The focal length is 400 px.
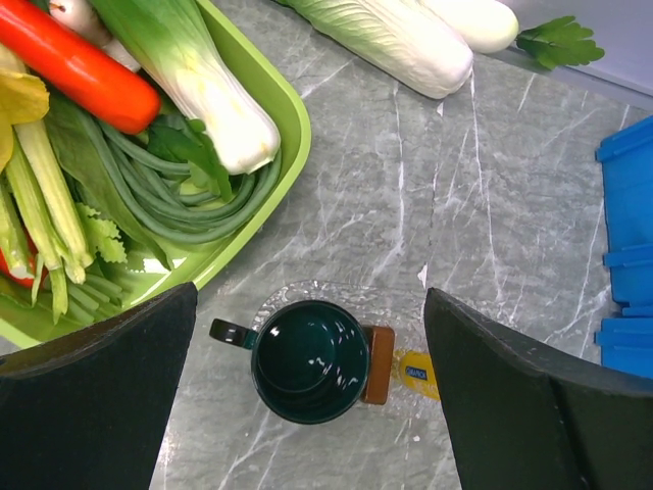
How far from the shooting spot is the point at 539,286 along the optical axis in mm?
453

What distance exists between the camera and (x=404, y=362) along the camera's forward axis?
320 mm

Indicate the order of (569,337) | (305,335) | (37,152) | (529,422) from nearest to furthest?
1. (529,422)
2. (37,152)
3. (305,335)
4. (569,337)

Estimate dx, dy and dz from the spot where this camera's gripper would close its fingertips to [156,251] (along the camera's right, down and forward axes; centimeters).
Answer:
(-12.7, -1.4, 16.5)

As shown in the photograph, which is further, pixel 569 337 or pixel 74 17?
pixel 569 337

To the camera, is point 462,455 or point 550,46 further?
point 550,46

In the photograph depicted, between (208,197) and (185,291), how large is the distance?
241mm

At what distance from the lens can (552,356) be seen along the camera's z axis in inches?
3.27

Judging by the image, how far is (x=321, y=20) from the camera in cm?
40.6

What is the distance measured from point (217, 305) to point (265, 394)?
11.3cm

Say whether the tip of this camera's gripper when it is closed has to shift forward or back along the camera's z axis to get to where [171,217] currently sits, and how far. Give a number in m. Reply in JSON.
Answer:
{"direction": "forward", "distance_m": 0.186}

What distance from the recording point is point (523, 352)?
85mm

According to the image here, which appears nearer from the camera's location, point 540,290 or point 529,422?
point 529,422

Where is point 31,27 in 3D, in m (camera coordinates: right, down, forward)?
(-0.203, -0.152, 0.273)

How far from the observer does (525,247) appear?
0.458 metres

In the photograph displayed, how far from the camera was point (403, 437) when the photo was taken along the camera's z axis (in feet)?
1.269

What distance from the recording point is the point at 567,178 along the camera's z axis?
19.27 inches

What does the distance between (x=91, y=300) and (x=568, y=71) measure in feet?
2.050

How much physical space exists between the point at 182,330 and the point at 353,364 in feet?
0.694

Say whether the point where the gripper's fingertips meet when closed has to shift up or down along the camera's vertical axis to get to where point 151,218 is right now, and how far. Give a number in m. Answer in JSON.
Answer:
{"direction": "up", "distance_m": 0.041}

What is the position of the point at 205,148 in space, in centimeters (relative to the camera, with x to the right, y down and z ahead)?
(-10.1, -8.4, 33.8)

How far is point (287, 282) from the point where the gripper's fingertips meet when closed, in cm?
23.9

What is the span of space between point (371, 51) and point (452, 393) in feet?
1.264

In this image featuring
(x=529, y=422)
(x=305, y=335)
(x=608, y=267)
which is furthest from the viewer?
(x=608, y=267)

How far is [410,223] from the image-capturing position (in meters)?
0.428

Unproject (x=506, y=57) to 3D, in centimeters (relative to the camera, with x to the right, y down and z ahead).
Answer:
(22.9, -23.9, 49.9)

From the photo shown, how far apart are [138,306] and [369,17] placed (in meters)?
0.375
